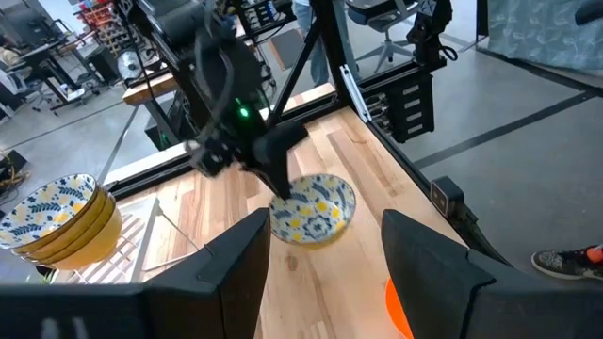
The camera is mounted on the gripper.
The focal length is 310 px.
- How far away does the spot at pixel (x=126, y=130) sit from the point where this was shot?
- 3.122 meters
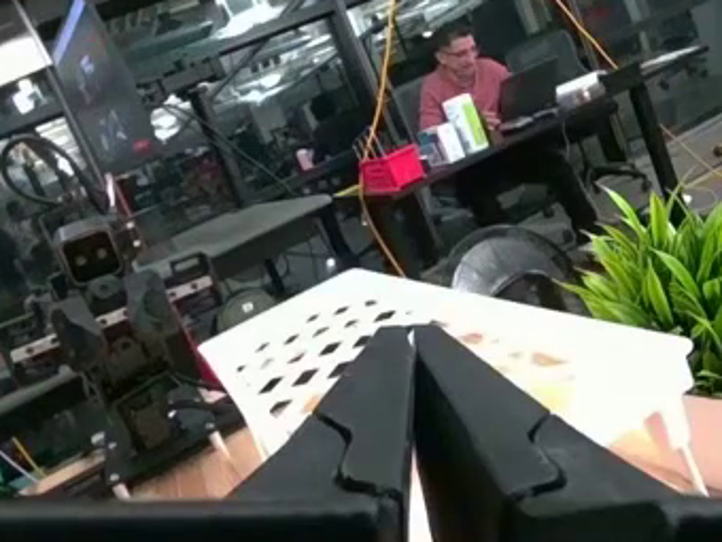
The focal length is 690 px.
- How far away does the spot at pixel (x=606, y=130) sit from the point where this was shot?
- 3.398 meters
